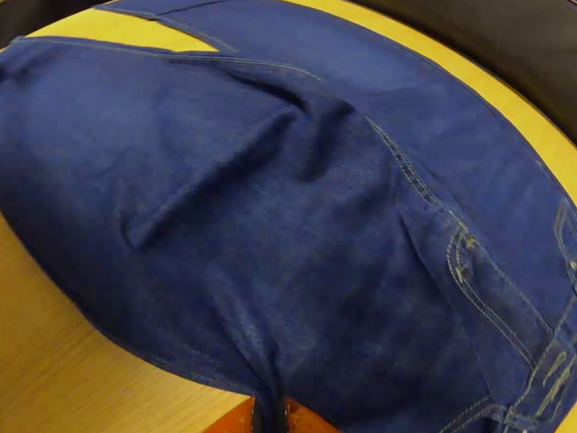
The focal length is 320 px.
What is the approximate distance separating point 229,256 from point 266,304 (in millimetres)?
35

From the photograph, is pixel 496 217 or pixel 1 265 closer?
pixel 1 265

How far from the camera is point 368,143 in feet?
0.669

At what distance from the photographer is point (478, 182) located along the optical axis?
0.212m

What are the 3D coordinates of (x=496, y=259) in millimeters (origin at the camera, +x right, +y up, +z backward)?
(149, -26, -184)

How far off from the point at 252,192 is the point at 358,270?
7.7cm

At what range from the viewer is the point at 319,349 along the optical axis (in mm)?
145

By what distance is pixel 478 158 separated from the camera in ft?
0.732

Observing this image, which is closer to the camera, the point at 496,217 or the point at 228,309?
the point at 228,309

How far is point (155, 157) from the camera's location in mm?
175

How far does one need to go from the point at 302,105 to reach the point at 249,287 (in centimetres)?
14.4

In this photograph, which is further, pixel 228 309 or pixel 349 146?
pixel 349 146

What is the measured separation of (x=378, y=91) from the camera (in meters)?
0.236

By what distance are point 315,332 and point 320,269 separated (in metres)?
0.038

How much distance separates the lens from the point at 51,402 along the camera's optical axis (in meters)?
0.108

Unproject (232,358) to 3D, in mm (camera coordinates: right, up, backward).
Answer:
(-28, -80, -138)

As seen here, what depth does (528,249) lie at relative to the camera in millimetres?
194
